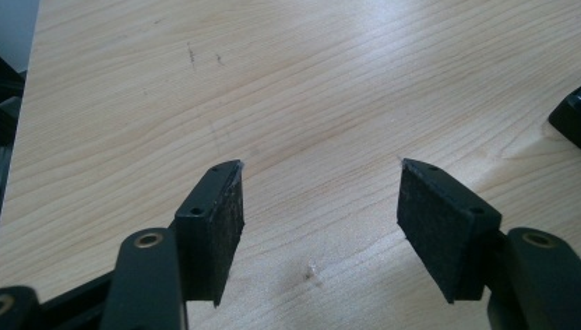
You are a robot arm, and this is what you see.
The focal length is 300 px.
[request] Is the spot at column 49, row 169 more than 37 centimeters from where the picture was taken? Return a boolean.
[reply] false
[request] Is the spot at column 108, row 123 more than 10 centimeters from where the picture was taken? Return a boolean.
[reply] true
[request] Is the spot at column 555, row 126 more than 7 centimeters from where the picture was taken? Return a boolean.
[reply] true
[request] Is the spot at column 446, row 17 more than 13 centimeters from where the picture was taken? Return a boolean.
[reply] true
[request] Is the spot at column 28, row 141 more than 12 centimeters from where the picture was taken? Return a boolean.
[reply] true
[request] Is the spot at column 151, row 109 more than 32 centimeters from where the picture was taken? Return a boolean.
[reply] false
